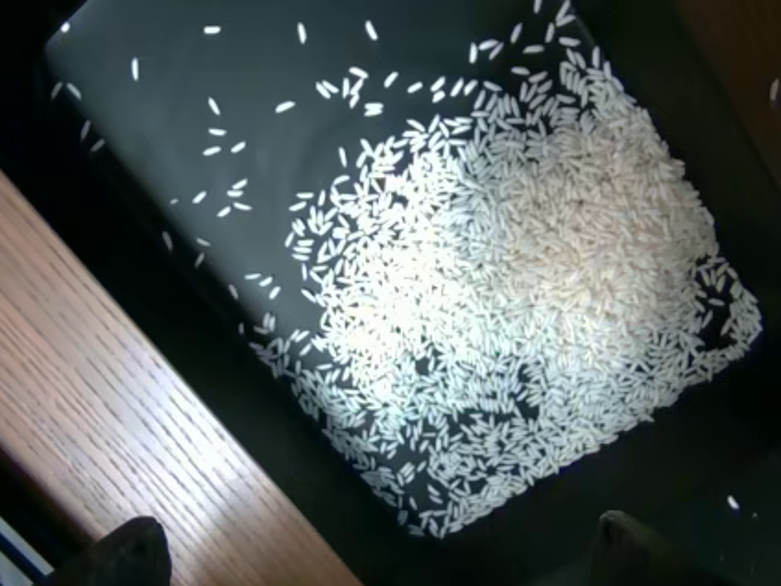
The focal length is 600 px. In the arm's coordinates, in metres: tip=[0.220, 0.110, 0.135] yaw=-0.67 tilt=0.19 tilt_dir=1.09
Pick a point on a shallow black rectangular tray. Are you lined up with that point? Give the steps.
Shallow black rectangular tray: pixel (434, 579)
Where the gripper would land: (388, 322)
Offset right in the image ≈ 0.021 m
Offset up in the image ≈ -0.105 m
Image right, in the arm's axes = (cos(yaw), sin(yaw)) = (cos(-0.67), sin(-0.67)) = (0.784, -0.621)
Image up, in the arm's axes = (-sin(yaw), cos(yaw)) = (0.621, 0.784)
Move = offset right × image right + offset up × image up = 0.021 × (0.784, -0.621) + (-0.105) × (0.621, 0.784) = (-0.049, -0.095) m
Target = tip + move = (0.220, 0.110) + (-0.049, -0.095) = (0.171, 0.015) m
Distance to move = √((-0.049)² + (-0.095)²) = 0.107 m
Lined up (within 0.02 m)? 0.107 ≥ 0.02, so no
